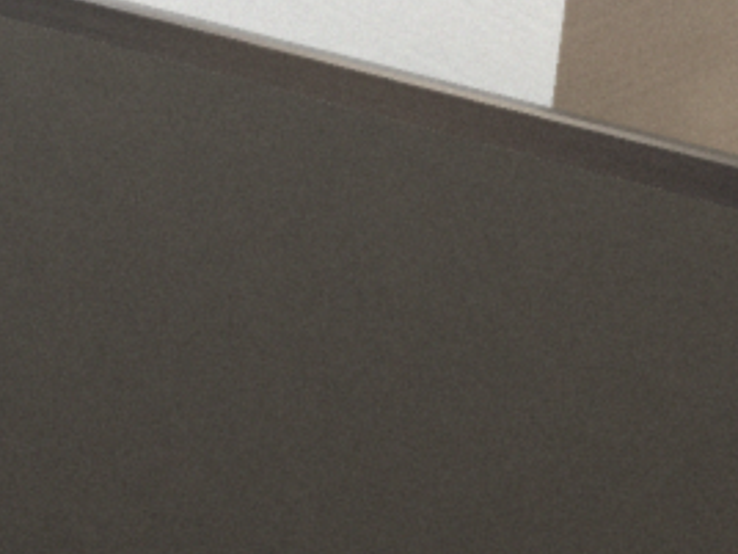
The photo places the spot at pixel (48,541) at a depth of 40cm.
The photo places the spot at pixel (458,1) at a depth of 38cm.
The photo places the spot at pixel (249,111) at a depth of 36cm.
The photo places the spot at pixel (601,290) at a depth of 34cm.
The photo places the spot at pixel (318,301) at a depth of 36cm.
